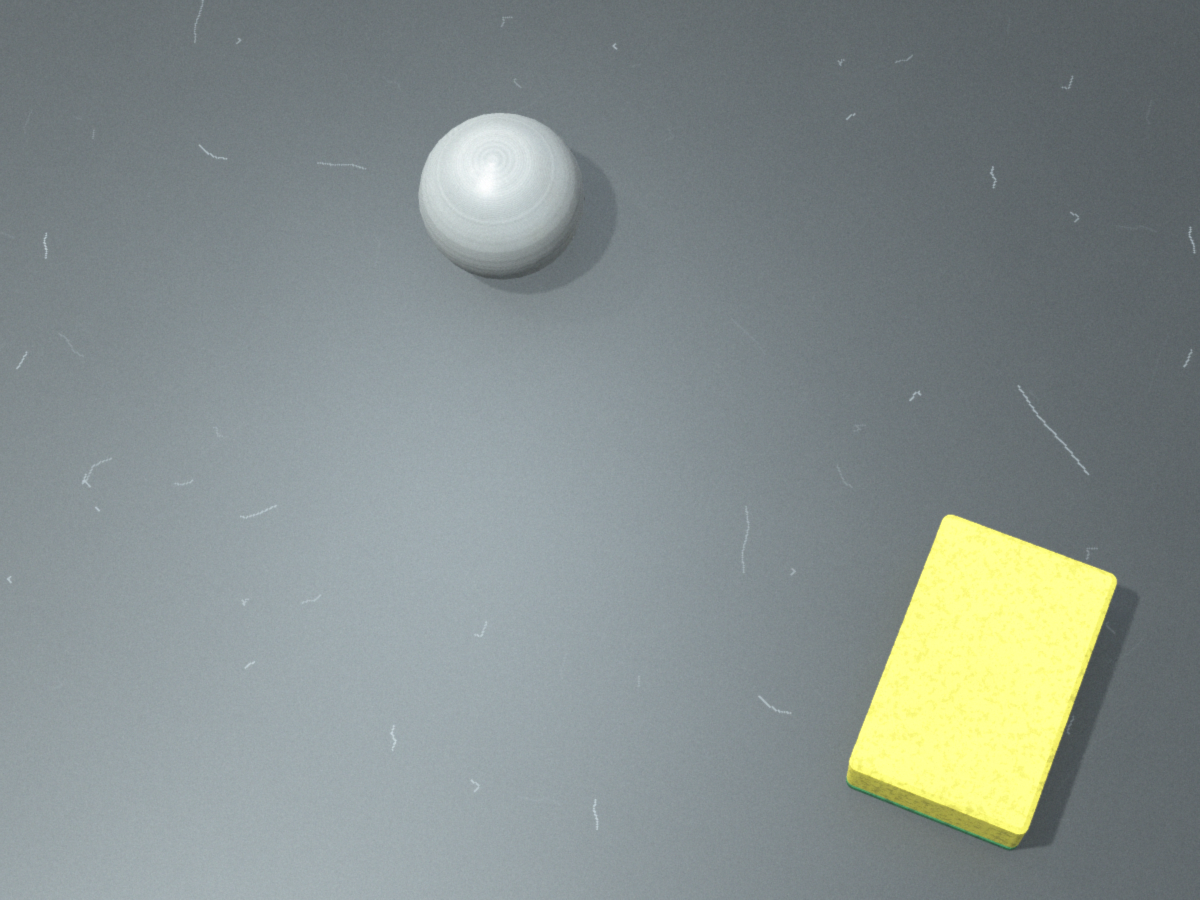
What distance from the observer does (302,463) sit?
938mm

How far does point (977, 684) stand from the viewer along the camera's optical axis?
0.852m

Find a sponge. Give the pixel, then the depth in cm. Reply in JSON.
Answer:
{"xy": [980, 682], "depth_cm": 85.2}

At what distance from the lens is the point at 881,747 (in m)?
0.846

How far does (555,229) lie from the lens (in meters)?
0.915

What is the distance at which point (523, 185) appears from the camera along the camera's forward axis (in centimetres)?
90.3

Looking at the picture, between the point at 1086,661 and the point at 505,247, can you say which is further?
the point at 505,247

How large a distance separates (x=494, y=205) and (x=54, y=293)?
0.201 meters

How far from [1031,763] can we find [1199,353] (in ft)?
0.639

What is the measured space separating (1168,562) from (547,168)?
286 mm

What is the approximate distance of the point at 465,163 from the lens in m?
0.905

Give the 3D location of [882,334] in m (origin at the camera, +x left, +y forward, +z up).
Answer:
(-0.114, 0.940, 0.047)

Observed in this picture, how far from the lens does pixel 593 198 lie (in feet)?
3.178

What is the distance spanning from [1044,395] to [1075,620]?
11.0cm

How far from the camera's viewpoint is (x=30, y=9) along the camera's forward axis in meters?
1.016

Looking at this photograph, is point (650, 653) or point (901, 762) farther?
point (650, 653)

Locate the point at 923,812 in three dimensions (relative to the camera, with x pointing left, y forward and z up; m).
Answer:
(-0.121, 0.866, -0.135)
